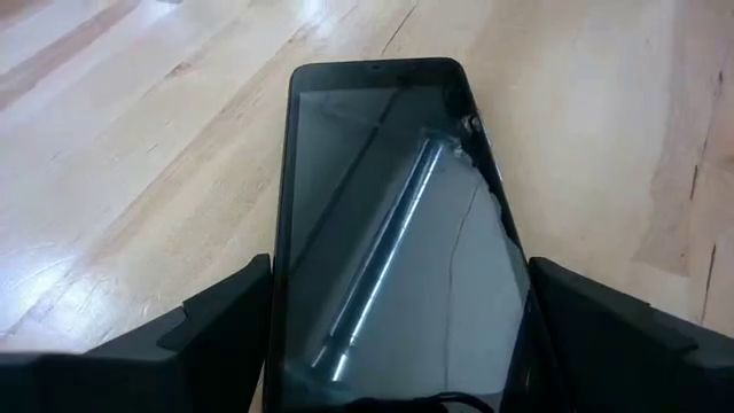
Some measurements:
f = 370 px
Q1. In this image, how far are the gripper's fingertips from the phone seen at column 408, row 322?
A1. 2.4 cm

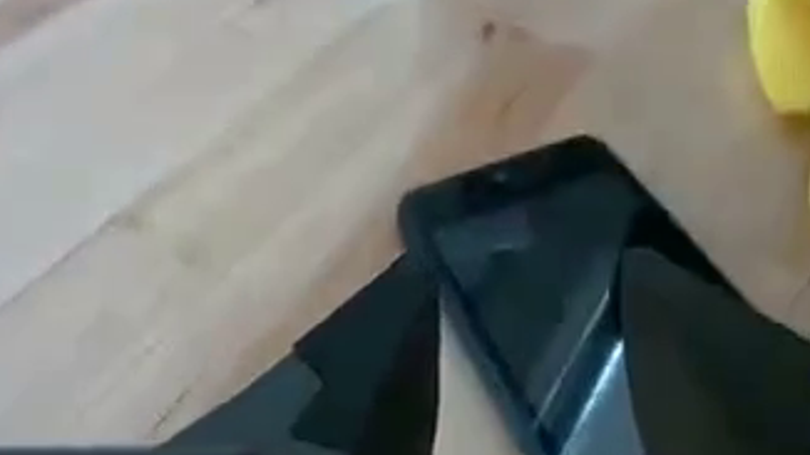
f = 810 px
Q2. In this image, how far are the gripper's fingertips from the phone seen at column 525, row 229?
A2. 13.9 cm

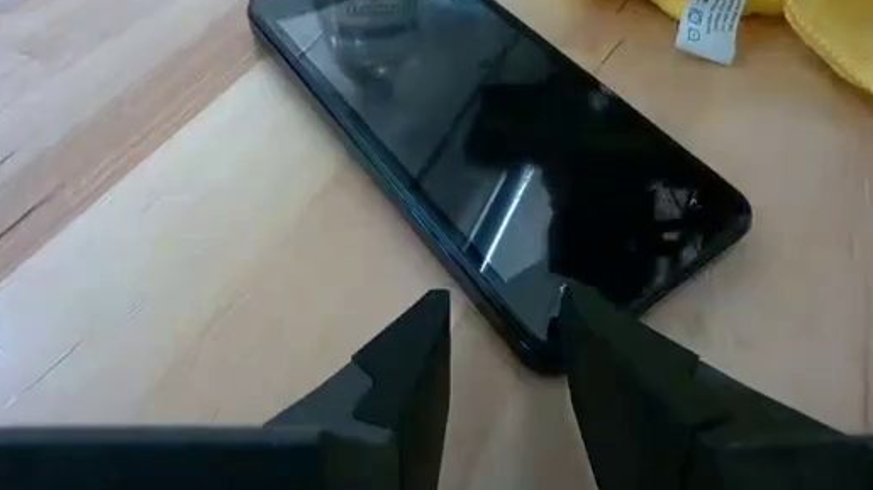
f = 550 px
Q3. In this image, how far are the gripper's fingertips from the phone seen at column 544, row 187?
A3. 3.6 cm

